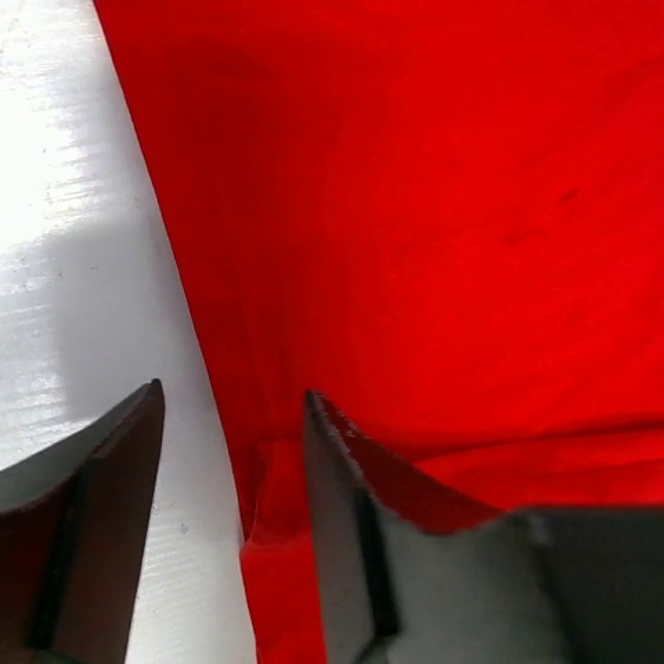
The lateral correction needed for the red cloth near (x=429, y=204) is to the right.
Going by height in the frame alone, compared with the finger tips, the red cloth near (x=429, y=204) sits higher.
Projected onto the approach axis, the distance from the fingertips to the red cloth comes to 5.7 centimetres.
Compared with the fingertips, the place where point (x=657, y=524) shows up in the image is lower.
